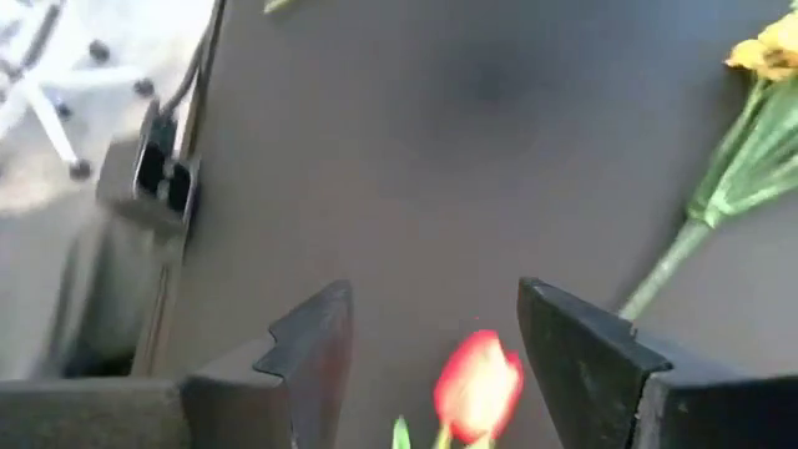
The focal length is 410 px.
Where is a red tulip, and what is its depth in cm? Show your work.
Location: (480, 382)
Opposite edges: (446, 367), (513, 407)
Span in the image = √((513 - 446)² + (407 - 367)²) = 78 px
True span ≈ 3.5 cm
Depth = focal length × true span / span in the image = 410 × 3.5 / 78 = 18.4 cm
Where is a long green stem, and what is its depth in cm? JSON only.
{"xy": [696, 230], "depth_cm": 22.8}
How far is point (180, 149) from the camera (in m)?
0.304
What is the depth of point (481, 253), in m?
0.243
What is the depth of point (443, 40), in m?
0.329
